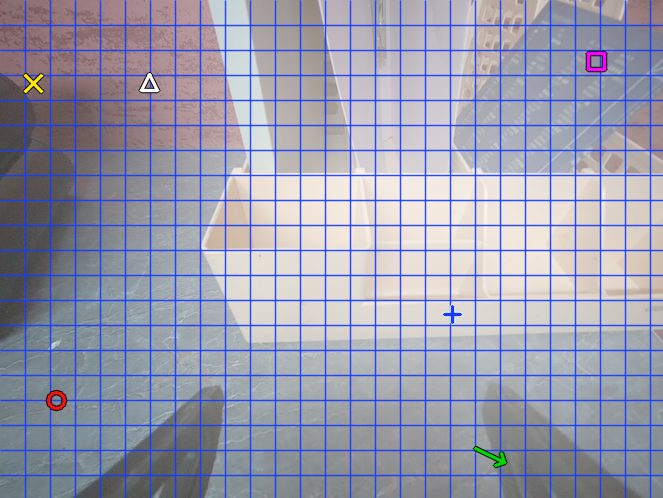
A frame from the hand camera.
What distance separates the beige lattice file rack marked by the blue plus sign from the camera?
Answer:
~181mm
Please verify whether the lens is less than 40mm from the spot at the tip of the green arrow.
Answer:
Nope
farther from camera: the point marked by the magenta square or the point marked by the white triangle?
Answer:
The point marked by the white triangle
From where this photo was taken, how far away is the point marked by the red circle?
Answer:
~186mm
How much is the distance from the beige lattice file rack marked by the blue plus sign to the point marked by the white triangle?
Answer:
~448mm
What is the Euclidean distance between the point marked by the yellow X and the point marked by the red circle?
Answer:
~404mm
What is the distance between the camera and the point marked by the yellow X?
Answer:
~378mm
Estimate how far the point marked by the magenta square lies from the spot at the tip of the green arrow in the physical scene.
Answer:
~234mm
